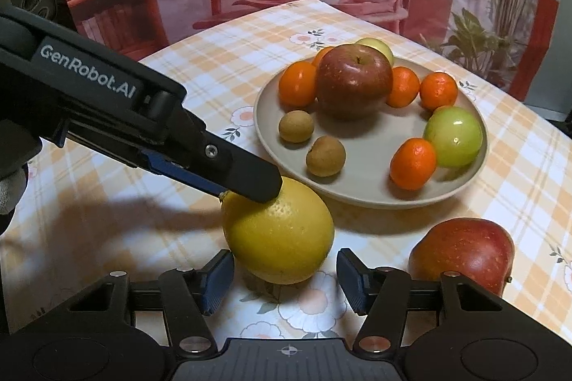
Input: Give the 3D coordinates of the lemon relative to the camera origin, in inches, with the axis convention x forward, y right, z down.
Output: (4.8, 0.0, 0.9)
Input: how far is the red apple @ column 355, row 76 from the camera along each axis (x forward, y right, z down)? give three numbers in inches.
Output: (8.4, 2.1, -3.2)
